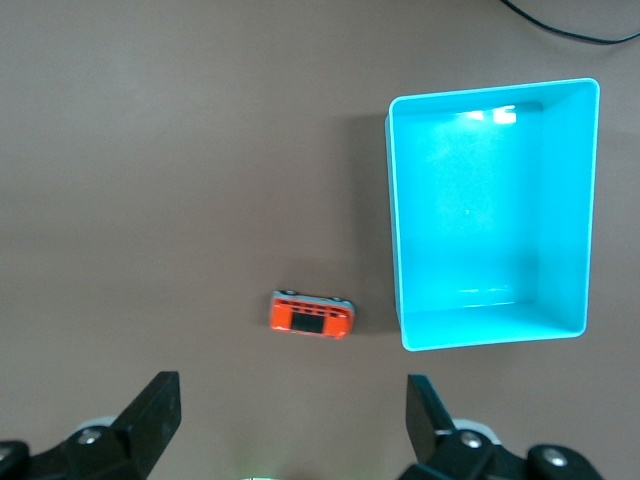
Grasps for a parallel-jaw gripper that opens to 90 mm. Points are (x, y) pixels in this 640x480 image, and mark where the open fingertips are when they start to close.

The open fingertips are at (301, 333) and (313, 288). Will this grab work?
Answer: Yes

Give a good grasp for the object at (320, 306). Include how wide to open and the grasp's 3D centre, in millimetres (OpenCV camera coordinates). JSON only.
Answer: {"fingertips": [[309, 336], [317, 286]], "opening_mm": 83, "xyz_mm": [-14, 107, 589]}

